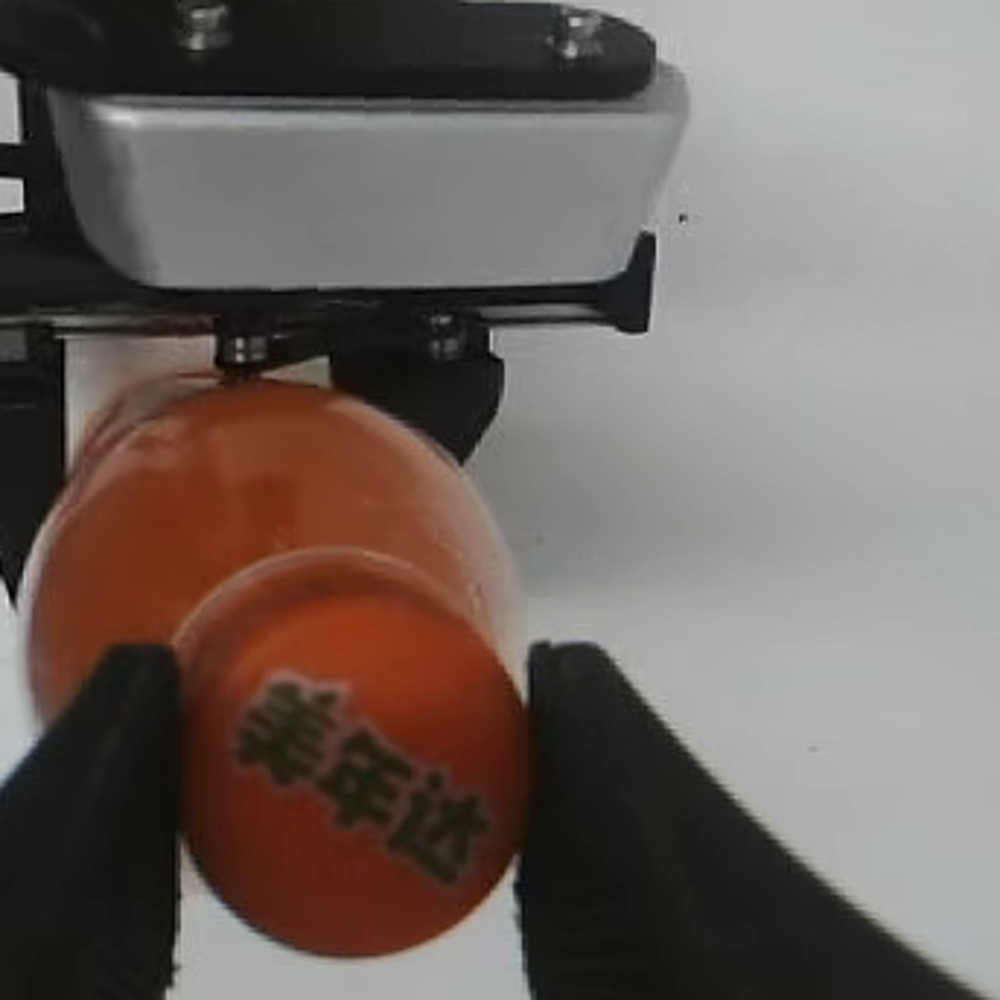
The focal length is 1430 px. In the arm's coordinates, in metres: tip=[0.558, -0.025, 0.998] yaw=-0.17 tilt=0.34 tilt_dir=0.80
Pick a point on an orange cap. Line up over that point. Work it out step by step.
Orange cap: at (357, 791)
Going straight down, the gripper lands at: (357, 753)
Gap right in the picture: about -0.003 m
Gap up in the picture: about 0.002 m
Picture right, in the arm's axes = (cos(yaw), sin(yaw)) = (cos(-0.17), sin(-0.17)) = (0.986, -0.169)
Picture up, in the arm's axes = (-sin(yaw), cos(yaw)) = (0.169, 0.986)
Move = gap right * picture right + gap up * picture up = -0.003 * (0.986, -0.169) + 0.002 * (0.169, 0.986) = (-0.003, 0.002) m
Target = tip + move = (0.558, -0.025) + (-0.003, 0.002) = (0.555, -0.023) m
Distance to move = sqrt((-0.003)^2 + 0.002^2) = 0.004 m
Lined up already (within 0.02 m)? 0.004 < 0.02, so yes
